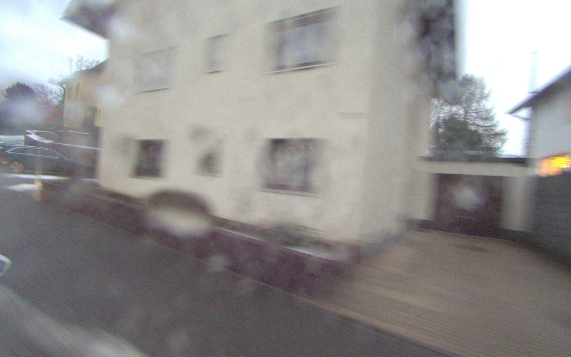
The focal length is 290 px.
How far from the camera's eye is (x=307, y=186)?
20.0 ft

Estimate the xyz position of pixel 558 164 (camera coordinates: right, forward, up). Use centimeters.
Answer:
(1678, 1812, 133)

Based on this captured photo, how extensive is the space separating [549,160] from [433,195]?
10.9 m

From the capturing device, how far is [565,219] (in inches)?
292

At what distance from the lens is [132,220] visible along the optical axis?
598 cm

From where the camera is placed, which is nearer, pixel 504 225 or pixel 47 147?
pixel 504 225

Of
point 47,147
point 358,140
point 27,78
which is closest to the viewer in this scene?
point 358,140

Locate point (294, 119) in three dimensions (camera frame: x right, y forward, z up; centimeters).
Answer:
(16, 616, 136)

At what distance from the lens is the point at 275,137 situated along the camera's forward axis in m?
6.41

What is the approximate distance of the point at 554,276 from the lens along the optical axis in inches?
236

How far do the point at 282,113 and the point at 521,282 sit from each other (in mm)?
5534

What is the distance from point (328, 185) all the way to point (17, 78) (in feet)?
28.7

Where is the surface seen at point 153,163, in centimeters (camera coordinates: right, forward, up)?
(-399, 878, 65)

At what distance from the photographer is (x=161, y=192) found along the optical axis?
830 centimetres

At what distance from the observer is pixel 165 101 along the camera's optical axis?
27.5 feet

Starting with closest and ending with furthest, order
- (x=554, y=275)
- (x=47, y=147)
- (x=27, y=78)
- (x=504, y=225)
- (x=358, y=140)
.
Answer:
1. (x=358, y=140)
2. (x=554, y=275)
3. (x=27, y=78)
4. (x=504, y=225)
5. (x=47, y=147)

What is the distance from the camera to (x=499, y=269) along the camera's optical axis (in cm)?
616

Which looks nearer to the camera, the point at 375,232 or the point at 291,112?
the point at 375,232

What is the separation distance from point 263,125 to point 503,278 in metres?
5.62

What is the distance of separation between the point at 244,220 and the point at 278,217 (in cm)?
92

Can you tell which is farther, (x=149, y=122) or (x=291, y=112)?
(x=149, y=122)

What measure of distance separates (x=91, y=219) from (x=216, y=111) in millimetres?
3730

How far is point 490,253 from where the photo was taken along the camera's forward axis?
7.54 metres
